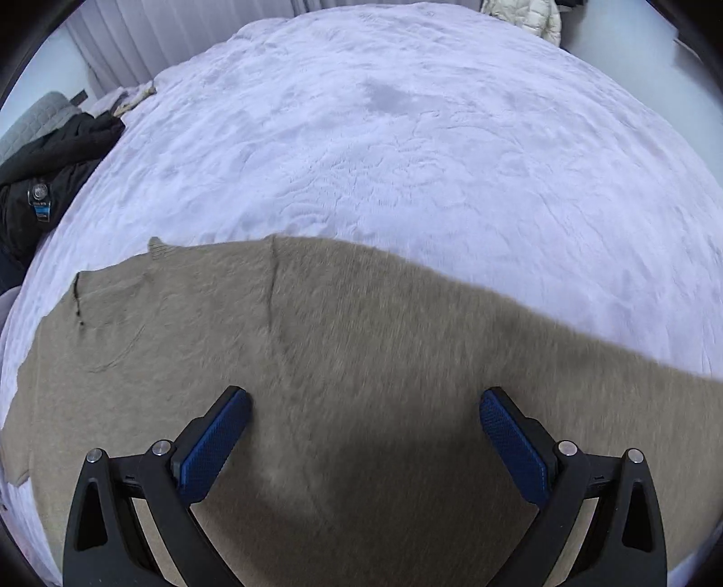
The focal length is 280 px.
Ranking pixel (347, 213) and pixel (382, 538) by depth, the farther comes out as pixel (347, 213).
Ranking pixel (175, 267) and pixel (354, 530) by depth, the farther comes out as pixel (175, 267).
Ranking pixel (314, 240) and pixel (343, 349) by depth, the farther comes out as pixel (314, 240).
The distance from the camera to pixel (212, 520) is 3.3 inches.
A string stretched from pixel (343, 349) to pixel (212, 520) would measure 4.1 inches.
